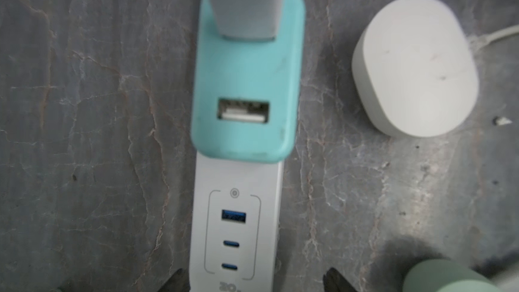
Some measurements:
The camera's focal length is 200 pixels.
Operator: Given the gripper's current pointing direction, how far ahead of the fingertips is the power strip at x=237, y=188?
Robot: 1.8 cm
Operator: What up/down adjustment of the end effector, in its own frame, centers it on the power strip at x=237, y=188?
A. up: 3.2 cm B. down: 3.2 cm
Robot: A
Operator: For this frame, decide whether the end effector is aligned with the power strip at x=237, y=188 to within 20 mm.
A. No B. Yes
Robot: A
